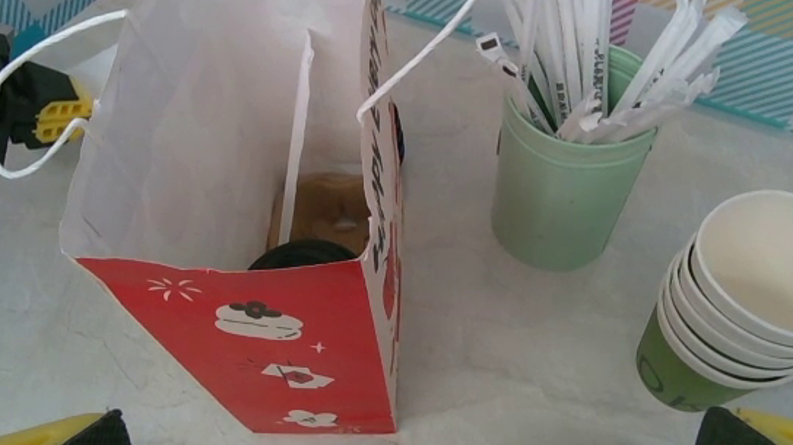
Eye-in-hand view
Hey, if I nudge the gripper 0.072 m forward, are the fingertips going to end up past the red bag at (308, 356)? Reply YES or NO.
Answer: NO.
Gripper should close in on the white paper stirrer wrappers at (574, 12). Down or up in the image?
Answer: up
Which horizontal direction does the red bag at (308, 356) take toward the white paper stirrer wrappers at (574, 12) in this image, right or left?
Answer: right
